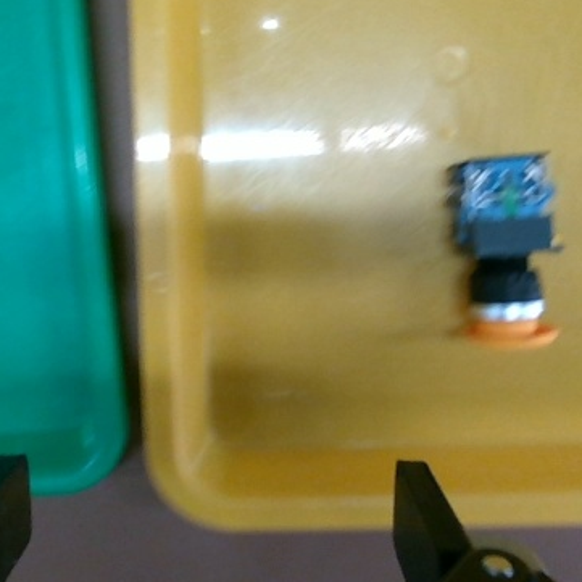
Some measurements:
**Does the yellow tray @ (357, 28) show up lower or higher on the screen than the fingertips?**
Higher.

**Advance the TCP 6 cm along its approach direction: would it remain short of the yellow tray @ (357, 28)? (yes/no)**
Yes.

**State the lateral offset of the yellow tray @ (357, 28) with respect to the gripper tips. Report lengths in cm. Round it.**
right: 5

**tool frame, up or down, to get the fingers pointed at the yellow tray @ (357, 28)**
up

